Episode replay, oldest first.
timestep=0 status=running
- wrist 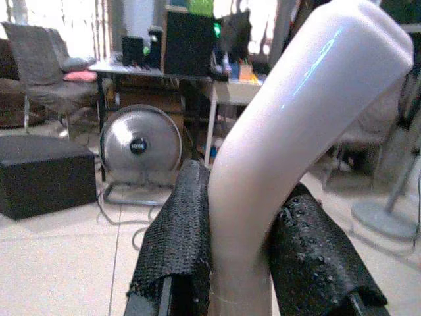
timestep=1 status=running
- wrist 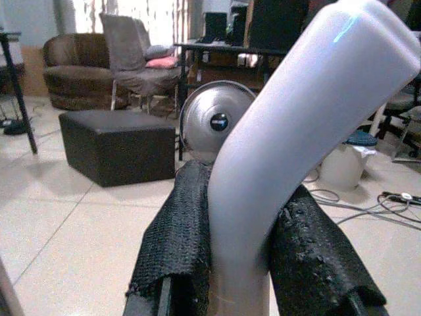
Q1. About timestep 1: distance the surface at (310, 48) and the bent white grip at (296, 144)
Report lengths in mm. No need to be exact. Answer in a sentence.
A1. It comes to 23mm.

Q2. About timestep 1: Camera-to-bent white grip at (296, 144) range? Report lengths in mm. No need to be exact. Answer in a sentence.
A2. I'd say 62mm.

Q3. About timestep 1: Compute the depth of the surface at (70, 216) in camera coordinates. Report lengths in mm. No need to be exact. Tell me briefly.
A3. Approximately 1023mm.

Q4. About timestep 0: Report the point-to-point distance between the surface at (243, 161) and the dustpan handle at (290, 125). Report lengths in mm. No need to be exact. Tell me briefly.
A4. Estimated: 14mm.

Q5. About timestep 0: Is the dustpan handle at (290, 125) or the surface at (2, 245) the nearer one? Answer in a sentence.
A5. The closer one is the dustpan handle at (290, 125).

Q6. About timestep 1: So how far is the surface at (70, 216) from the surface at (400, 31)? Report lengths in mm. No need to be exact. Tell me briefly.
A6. Close to 1157mm.

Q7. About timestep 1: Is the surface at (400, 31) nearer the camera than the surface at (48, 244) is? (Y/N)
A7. Y

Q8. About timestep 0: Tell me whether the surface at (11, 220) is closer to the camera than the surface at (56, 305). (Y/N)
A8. N

